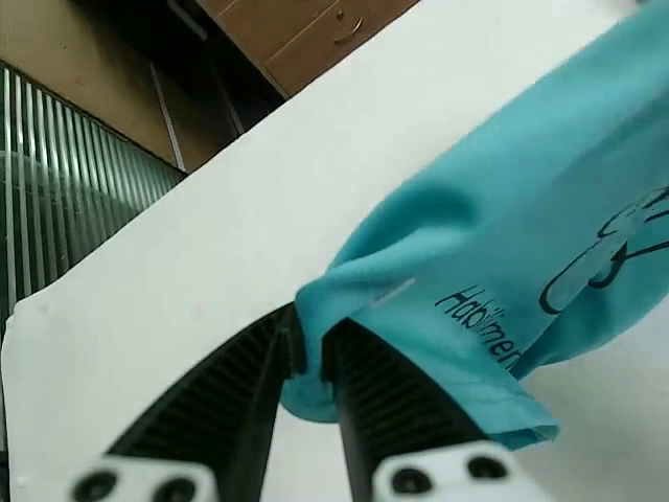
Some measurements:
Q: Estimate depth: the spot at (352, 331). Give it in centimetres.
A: 12.3 centimeters
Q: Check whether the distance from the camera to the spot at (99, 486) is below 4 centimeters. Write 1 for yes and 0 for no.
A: 0
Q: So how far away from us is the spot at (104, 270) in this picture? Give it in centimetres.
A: 58.4 centimeters
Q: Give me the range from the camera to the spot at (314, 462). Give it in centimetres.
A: 37.9 centimeters
